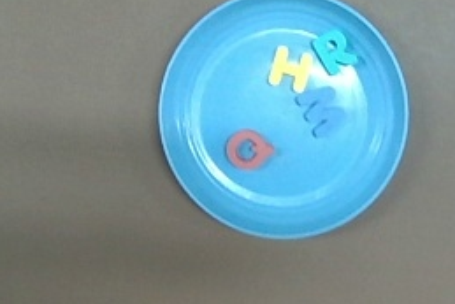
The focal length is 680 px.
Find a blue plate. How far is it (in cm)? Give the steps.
Location: (283, 92)
Edges: (160, 113), (406, 113)
Size in pixels = 406 − 160 = 246 px
Physical size ≈ 19.5 cm
Depth = focal length × physical size / size in pixels = 680 × 19.5 / 246 = 53.9 cm
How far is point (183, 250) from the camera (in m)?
0.58
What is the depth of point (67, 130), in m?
0.57
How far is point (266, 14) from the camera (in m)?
0.54
